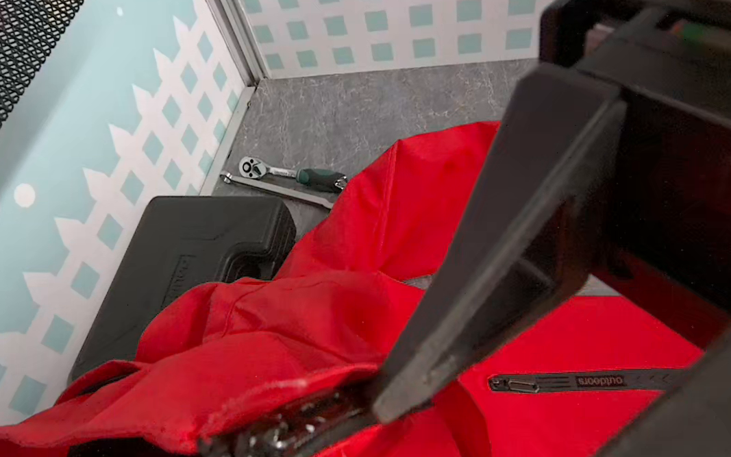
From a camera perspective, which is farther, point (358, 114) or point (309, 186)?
point (358, 114)

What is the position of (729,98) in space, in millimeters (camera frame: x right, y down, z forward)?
(61, -21, 95)

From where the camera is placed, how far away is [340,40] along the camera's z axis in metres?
0.70

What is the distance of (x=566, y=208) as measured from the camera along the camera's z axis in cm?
11.2

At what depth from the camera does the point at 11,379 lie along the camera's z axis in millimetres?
374

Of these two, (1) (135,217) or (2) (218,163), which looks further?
(2) (218,163)

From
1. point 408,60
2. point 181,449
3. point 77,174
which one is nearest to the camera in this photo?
point 181,449

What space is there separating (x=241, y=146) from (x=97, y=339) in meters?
0.32

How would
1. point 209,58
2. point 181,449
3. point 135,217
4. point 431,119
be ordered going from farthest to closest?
1. point 209,58
2. point 431,119
3. point 135,217
4. point 181,449

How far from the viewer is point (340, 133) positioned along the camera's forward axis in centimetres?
62.8

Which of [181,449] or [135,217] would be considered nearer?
[181,449]

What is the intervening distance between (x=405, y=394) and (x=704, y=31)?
0.09m

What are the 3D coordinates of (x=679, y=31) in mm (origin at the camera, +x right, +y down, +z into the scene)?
(59, -36, 106)

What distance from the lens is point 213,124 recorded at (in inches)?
26.73

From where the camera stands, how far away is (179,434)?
8.4 cm

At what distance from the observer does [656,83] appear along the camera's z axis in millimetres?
101

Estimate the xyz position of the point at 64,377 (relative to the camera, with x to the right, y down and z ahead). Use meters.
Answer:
(-0.321, 0.150, 0.433)

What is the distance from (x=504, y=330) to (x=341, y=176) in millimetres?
456

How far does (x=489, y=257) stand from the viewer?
0.10 m

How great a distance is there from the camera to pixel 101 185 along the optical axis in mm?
475

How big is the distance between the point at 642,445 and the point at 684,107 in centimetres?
5.6

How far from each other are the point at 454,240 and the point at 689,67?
0.166 feet

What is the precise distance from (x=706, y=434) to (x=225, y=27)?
0.73m
